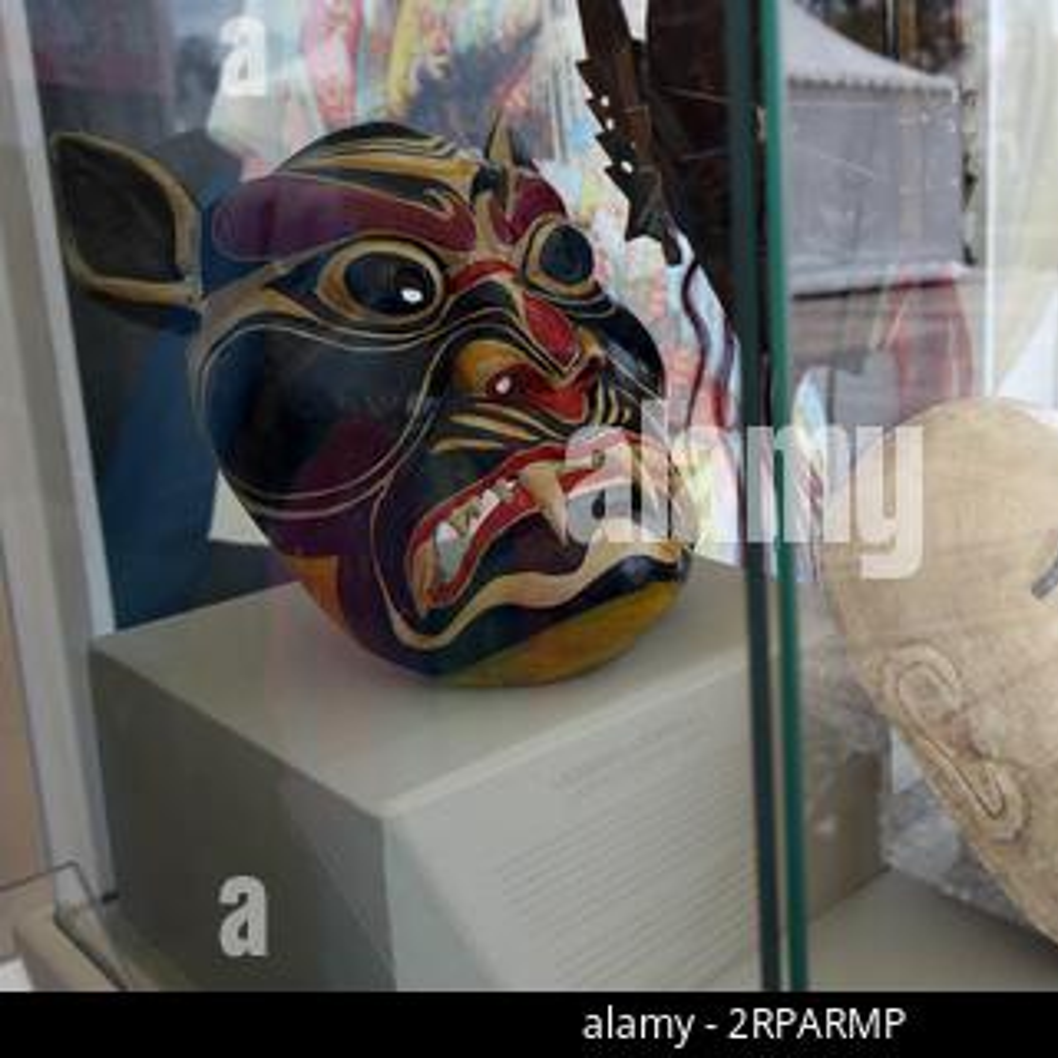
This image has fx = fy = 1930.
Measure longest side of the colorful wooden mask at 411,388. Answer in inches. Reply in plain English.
Around 15.0 inches, longest side.
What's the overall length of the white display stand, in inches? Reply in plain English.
Maybe 11.9 inches.
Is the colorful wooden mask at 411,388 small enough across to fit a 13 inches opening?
Yep
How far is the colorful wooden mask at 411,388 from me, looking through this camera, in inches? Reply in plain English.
Depth: 37.4 inches.
